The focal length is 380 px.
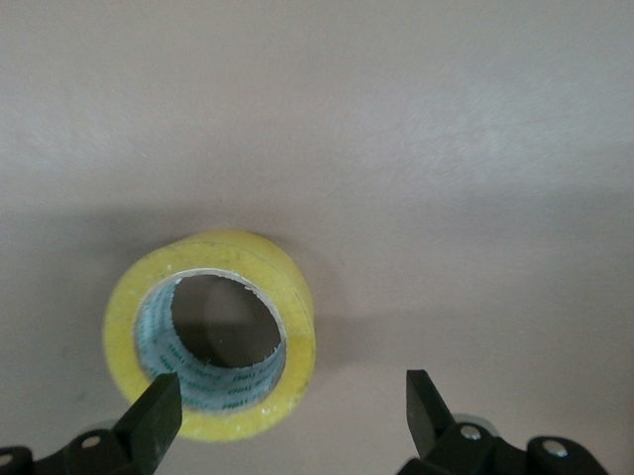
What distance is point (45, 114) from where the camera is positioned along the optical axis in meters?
0.214

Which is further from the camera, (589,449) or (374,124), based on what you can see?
(589,449)

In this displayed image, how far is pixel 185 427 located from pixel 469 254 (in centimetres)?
18.5

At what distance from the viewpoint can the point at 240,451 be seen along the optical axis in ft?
0.782

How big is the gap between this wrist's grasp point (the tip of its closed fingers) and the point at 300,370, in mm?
30

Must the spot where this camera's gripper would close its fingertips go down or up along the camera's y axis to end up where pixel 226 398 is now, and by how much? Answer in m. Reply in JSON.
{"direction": "down", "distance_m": 0.028}

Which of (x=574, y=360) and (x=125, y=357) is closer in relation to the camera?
(x=125, y=357)

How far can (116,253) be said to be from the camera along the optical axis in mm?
226

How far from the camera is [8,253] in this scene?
0.742 feet

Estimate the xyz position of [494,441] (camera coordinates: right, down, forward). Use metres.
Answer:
(0.046, 0.054, 0.100)

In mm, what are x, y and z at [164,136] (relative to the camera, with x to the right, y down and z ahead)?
(-88, -58, 216)

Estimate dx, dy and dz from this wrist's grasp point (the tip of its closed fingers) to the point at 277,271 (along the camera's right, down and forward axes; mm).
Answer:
(-10, -44, 24)

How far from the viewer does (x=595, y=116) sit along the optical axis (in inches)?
8.51

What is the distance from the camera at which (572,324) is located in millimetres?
234

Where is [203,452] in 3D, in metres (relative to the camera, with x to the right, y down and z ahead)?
(-0.073, 0.134, 0.238)

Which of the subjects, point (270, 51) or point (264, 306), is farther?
point (264, 306)

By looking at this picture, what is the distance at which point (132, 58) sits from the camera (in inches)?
8.25

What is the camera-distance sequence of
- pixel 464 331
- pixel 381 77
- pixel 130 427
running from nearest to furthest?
pixel 130 427, pixel 381 77, pixel 464 331

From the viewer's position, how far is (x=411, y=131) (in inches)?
8.51

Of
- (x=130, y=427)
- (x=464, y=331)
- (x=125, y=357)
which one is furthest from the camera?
(x=464, y=331)

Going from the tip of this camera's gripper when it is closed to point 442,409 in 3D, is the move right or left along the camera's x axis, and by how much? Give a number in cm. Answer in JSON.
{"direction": "right", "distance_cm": 4.9}

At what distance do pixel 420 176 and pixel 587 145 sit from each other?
98mm

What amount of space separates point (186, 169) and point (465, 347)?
197 mm

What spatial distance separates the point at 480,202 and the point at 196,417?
197 mm

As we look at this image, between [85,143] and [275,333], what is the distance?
0.156m

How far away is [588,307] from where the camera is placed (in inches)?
9.14

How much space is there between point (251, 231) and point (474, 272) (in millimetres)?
135
